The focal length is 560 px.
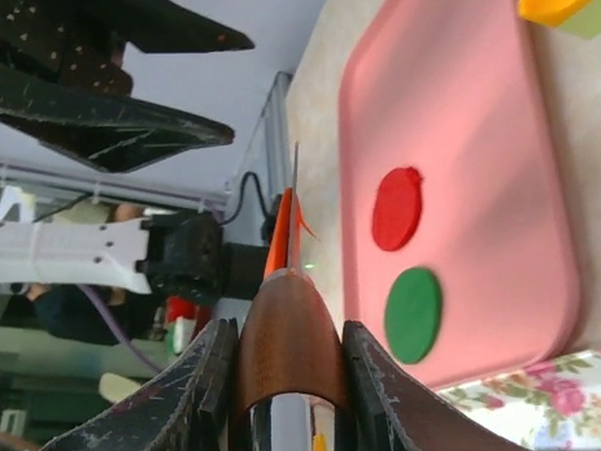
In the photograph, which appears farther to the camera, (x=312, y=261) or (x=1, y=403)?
(x=1, y=403)

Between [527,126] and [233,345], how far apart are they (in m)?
0.222

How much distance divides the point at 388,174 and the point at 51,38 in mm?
234

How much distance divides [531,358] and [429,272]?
10.2 cm

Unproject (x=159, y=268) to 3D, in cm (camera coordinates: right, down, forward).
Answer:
(-14.1, 4.3, 55.9)

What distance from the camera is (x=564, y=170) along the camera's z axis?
25.9cm

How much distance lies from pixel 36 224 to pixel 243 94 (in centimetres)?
37.0

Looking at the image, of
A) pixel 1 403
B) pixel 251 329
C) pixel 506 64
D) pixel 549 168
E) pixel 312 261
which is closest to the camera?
pixel 251 329

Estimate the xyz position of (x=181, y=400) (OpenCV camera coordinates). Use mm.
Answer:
(-19, 28, 88)

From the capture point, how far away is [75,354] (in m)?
5.296

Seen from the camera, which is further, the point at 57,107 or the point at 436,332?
the point at 436,332

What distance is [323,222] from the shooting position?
1.792ft

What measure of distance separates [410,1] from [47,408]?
537.4 centimetres

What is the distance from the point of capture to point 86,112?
0.268m

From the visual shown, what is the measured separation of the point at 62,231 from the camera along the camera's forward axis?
22.18 inches

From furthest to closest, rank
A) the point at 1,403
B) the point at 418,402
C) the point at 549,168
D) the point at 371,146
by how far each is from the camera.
the point at 1,403 → the point at 371,146 → the point at 549,168 → the point at 418,402

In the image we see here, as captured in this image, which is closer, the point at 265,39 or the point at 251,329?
the point at 251,329

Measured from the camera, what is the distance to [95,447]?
2.62 inches

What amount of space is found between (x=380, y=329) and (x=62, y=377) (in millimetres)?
5426

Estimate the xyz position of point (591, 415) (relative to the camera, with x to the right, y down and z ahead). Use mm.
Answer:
(116, 76, 218)

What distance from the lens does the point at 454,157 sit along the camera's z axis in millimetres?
343

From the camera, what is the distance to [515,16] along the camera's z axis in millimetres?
302

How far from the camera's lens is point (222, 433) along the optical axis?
9.3 centimetres
